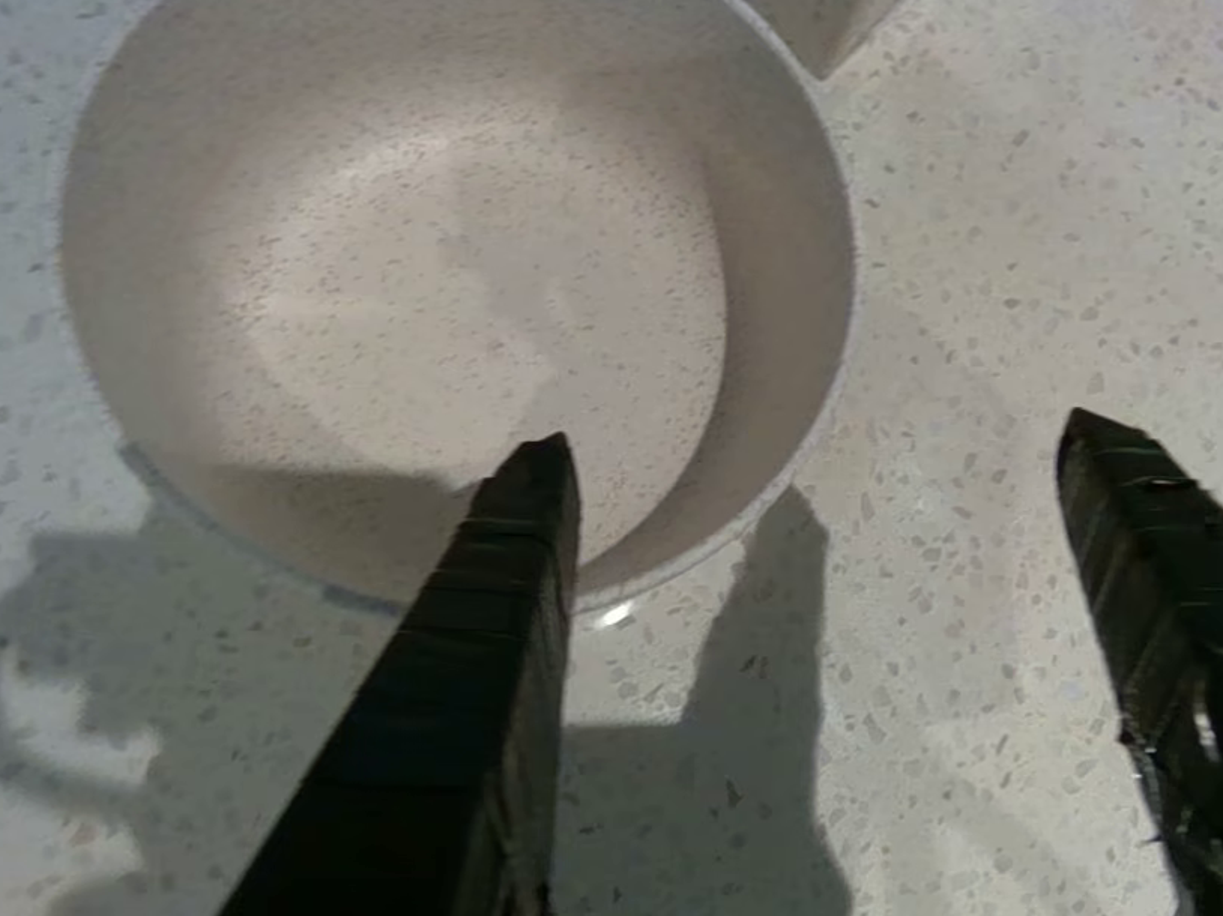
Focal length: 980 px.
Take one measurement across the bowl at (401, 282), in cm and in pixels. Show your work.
Real size ≈ 11.6 cm
Endpoints: (63, 282), (852, 282)
Apparent size = 852 − 63 = 789 px
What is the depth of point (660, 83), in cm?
18.3
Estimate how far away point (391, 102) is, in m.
0.186
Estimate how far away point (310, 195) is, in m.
0.189
